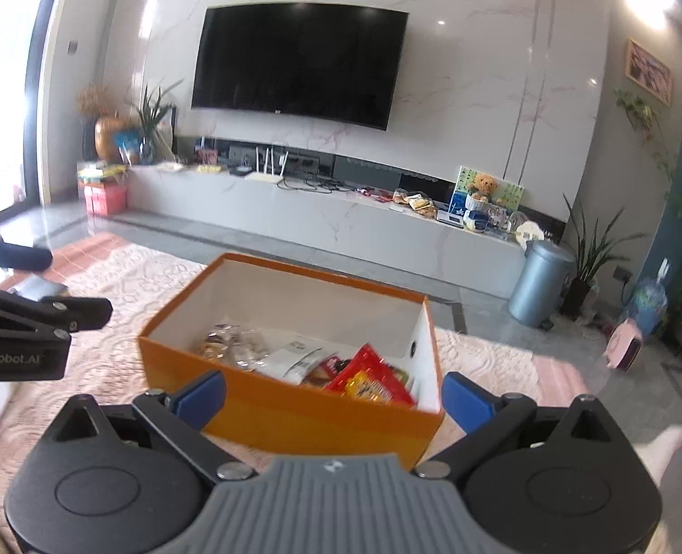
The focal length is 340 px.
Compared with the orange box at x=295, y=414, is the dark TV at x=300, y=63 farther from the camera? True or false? True.
